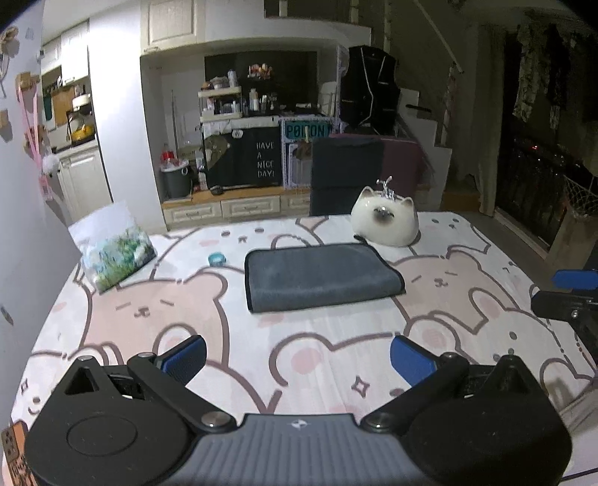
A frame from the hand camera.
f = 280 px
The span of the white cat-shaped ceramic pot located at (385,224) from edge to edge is seventeen centimetres.
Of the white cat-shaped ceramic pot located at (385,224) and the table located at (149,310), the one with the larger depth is the white cat-shaped ceramic pot.
